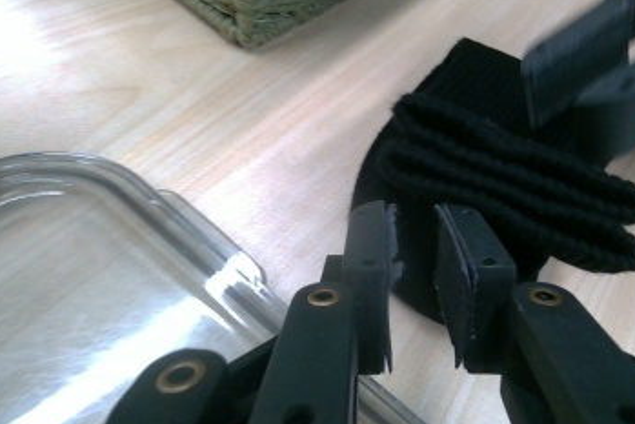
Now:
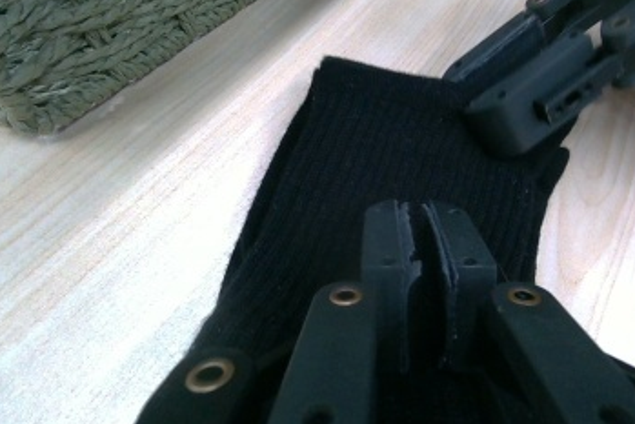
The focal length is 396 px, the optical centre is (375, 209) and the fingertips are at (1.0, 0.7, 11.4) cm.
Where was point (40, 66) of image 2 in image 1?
out of view
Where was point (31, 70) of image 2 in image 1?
[266, 0]
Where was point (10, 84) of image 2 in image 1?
[255, 7]
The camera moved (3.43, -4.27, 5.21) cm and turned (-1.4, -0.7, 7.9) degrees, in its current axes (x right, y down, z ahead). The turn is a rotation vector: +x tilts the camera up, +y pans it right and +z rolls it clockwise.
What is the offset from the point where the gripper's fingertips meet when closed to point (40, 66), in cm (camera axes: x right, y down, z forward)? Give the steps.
Match in image 1: out of view, so can't triangulate
Estimated depth ≈ 10.0 cm
Right of the camera = (x - centre x) · depth / focal length = (40 - 375) · 10.0 / 396 = -8.5 cm
Down from the camera = (y - centre y) · depth / focal length = (66 - 209) · 10.0 / 396 = -3.6 cm
From the fingertips = (right, down, depth) - fingertips = (-8.5, -3.6, 10.0) - (1.0, 0.7, 11.4) = (-9.5, -4.3, -1.4) cm
Would closing now pinch that exact spot? no
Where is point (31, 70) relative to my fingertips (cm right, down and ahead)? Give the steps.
Match in image 1: (266, 0)
Lens distortion: small
Without the rotation = (266, 0) rotated by (1.4, 0.7, -7.9) degrees = (241, 5)
Parallax in x = 241 - 31 = 210 px
Pixels from centre = 241 - 375 = -134 px
Depth = (focal length · move right - pixels from centre · move ahead) / parallax = (396 · 3.43 - (-134) · 5.21) / 210 = (1358.28 - (-698.14)) / 210 = 2056.42 / 210 = 9.8 cm
Right of the camera = (x - centre x) · depth / focal length = (31 - 375) · 9.8 / 396 = -8.5 cm
Down from the camera = (y - centre y) · depth / focal length = (70 - 209) · 9.8 / 396 = -3.4 cm
From the fingertips = (right, down, depth) - fingertips = (-8.5, -3.4, 9.8) - (1.0, 0.7, 11.4) = (-9.5, -4.1, -1.6) cm
Would closing now pinch that exact spot? no
